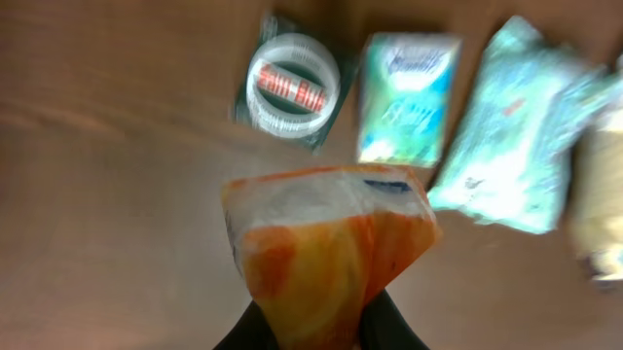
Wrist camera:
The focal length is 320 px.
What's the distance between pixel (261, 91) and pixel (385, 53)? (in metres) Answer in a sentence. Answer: They're about 0.077 meters apart.
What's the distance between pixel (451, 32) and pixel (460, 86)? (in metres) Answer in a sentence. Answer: They're about 0.036 meters apart.
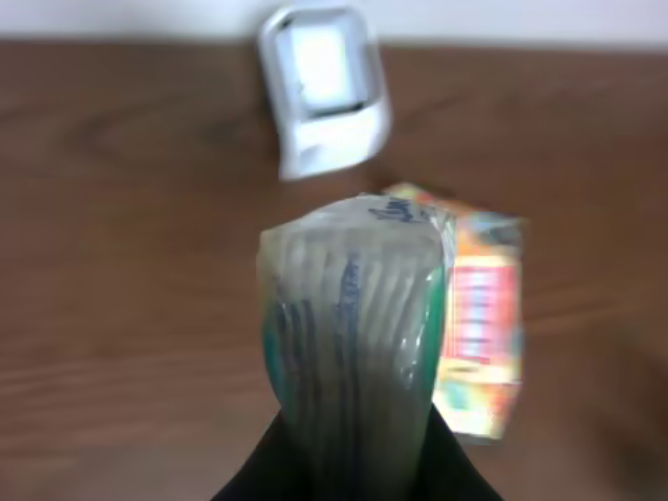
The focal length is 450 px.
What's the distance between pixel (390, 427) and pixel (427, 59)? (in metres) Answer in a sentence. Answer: They're about 0.527 meters apart.
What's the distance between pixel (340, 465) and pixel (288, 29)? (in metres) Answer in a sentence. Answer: They're about 0.368 meters apart.
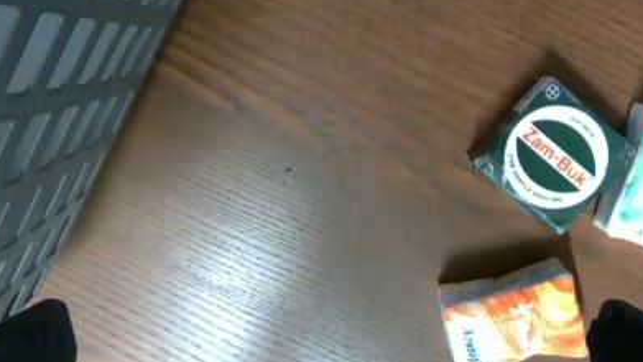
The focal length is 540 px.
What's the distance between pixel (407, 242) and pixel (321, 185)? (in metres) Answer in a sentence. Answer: They're about 0.062 meters apart.
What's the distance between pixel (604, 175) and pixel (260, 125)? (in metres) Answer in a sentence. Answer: They're about 0.194 meters apart.
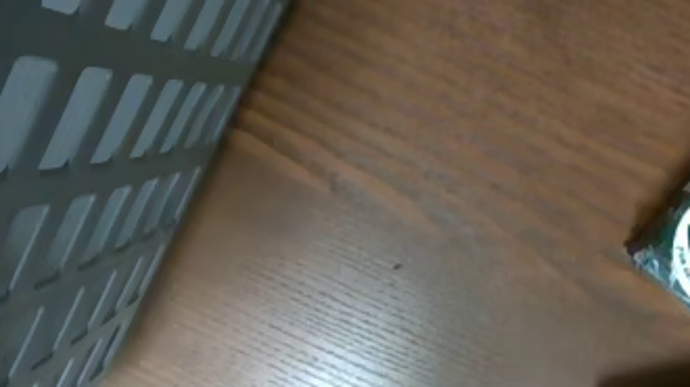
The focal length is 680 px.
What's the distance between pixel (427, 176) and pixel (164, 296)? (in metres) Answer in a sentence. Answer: They're about 0.142 meters apart.
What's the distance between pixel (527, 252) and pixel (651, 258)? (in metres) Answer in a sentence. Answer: They're about 0.056 meters apart.
